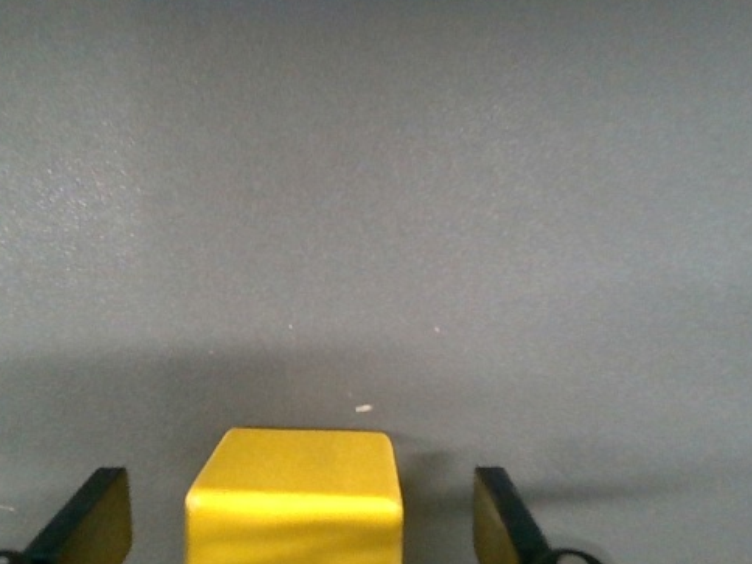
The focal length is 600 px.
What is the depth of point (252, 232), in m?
0.184
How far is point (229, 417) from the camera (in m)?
0.186
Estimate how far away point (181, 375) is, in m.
0.186
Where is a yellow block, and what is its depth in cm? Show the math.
Position in the image: (295, 515)
Endpoints: (187, 537), (402, 542)
Size in pixels = √((402 − 187)² + (542 − 537)²) = 215 px
True size ≈ 4.7 cm
Depth = focal length × true size / size in pixels = 600 × 4.7 / 215 = 13.1 cm
